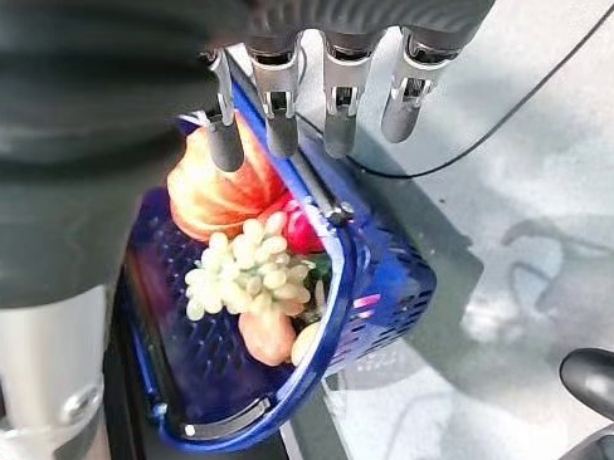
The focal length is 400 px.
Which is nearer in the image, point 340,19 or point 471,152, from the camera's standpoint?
point 340,19

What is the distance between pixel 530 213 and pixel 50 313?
596 mm

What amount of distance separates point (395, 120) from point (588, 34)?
54.5 cm

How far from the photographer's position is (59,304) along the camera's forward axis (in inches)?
2.53

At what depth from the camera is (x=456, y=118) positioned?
2.054 ft

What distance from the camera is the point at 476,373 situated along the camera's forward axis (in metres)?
0.57

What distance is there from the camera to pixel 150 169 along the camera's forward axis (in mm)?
61

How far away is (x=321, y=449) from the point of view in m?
0.70

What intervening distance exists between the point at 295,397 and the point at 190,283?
0.742 feet

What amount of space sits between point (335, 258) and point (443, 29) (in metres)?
0.22

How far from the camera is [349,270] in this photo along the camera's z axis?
29.9cm

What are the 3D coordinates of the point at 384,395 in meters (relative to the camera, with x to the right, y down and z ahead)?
(0.126, 0.270, 0.643)

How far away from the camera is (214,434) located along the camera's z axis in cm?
36.7

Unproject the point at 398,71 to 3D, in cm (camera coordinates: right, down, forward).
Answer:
(3.1, -5.4, 14.0)

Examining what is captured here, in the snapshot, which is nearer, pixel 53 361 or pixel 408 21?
pixel 53 361

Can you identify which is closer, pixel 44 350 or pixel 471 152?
pixel 44 350

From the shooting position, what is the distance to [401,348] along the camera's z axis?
634 mm

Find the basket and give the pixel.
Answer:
(390,287)
